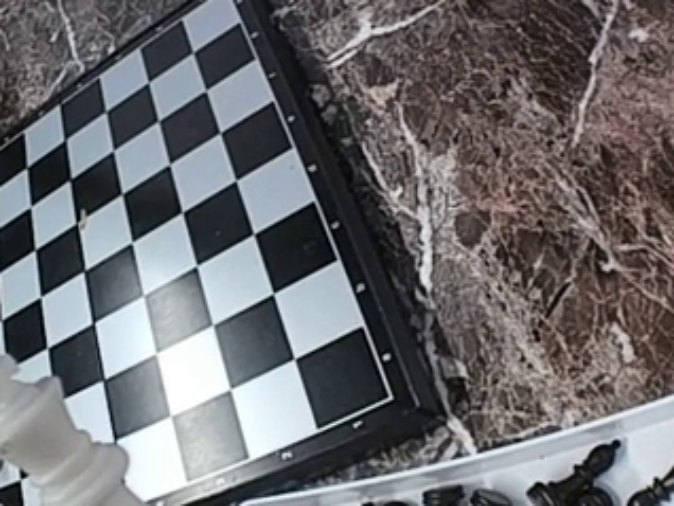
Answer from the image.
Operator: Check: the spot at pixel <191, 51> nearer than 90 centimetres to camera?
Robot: yes
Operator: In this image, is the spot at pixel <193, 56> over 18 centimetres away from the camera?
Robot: yes
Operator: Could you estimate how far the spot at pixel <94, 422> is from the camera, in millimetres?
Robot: The depth is 323 millimetres.
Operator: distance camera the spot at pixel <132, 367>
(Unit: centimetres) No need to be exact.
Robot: It's 33 centimetres away.
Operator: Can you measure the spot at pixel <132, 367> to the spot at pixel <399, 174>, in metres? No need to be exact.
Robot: 0.15 metres or so.
